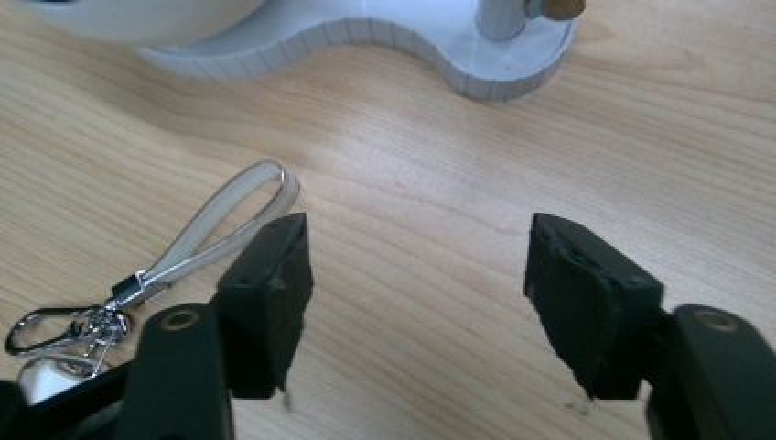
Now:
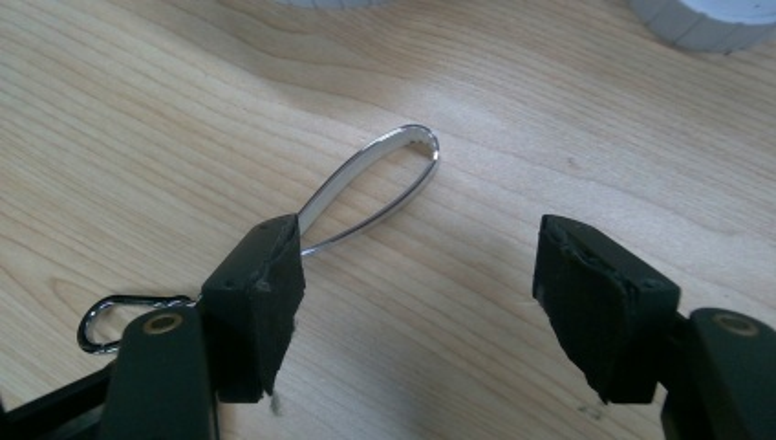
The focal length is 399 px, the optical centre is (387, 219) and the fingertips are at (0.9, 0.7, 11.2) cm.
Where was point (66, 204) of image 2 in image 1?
[9, 236]
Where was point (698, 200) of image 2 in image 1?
[492, 210]
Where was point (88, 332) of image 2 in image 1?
[15, 338]
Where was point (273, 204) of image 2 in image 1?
[173, 228]
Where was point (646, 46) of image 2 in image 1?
[449, 97]
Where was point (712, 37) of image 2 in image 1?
[482, 90]
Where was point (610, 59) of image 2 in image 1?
[424, 107]
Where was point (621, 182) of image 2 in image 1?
[435, 198]
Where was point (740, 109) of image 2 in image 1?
[517, 140]
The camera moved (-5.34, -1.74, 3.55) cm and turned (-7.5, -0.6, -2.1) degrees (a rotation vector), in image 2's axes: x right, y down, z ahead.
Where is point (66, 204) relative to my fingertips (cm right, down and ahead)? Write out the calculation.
Same point in image 1: (9, 236)
Lens distortion: small
Corrected for the turn = (9, 236) rotated by (7.5, 0.6, 2.1) degrees = (15, 170)
Disparity in x = 15 - 66 = -51 px
Pixels from centre = 15 - 387 = -372 px
Depth = (focal length × move right - pixels from centre × move ahead) / disparity = (399 × (-5.34) - (-372) × 3.55) / (-51) = (-2130.66 - (-1320.6)) / (-51) = -810.06 / (-51) = 15.9 cm
Right of the camera = (x - centre x) × depth / focal length = (66 - 387) × 15.9 / 399 = -12.8 cm
Down from the camera = (y - centre y) × depth / focal length = (204 - 219) × 15.9 / 399 = -0.6 cm
From the fingertips = (right, down, depth) - fingertips = (-12.8, -0.6, 15.9) - (0.9, 0.7, 11.2) = (-13.7, -1.3, 4.7) cm
Between the fingers? no
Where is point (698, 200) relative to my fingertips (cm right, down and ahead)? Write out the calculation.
Same point in image 1: (492, 210)
Lens distortion: small
Corrected for the turn = (492, 210) rotated by (7.5, 0.6, 2.1) degrees = (499, 161)
Disparity in x = 499 - 698 = -199 px
Pixels from centre = 499 - 387 = 112 px
Depth = (focal length × move right - pixels from centre × move ahead) / disparity = (399 × (-5.34) - 112 × 3.55) / (-199) = (-2130.66 - 397.6) / (-199) = -2528.26 / (-199) = 12.7 cm
Right of the camera = (x - centre x) × depth / focal length = (698 - 387) × 12.7 / 399 = 9.9 cm
Down from the camera = (y - centre y) × depth / focal length = (200 - 219) × 12.7 / 399 = -0.6 cm
From the fingertips = (right, down, depth) - fingertips = (9.9, -0.6, 12.7) - (0.9, 0.7, 11.2) = (9.0, -1.3, 1.5) cm
Between the fingers? no
